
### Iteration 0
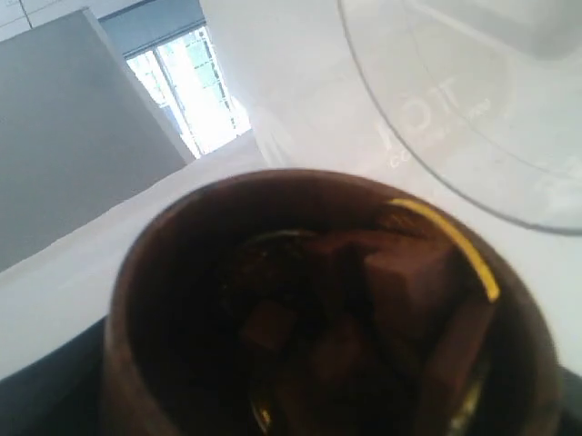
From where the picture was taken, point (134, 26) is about 219 cm away.

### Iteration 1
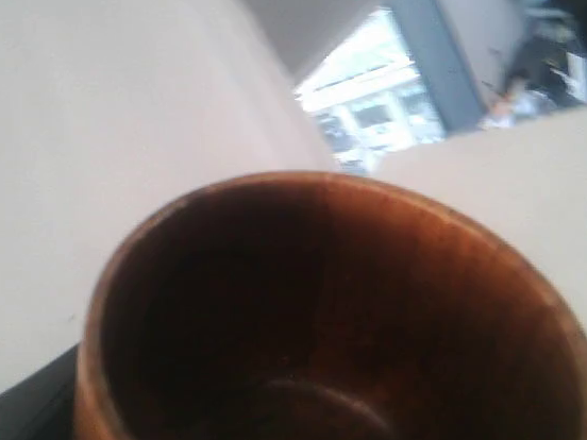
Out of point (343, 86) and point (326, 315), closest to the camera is point (326, 315).
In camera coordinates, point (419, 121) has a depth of 243 cm.
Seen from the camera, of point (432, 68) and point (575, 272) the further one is point (432, 68).
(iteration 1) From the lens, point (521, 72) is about 226 cm away.
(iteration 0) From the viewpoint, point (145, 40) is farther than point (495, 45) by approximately 198 cm.
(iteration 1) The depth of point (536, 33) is 230 cm.
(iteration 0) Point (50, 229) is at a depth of 112 cm.
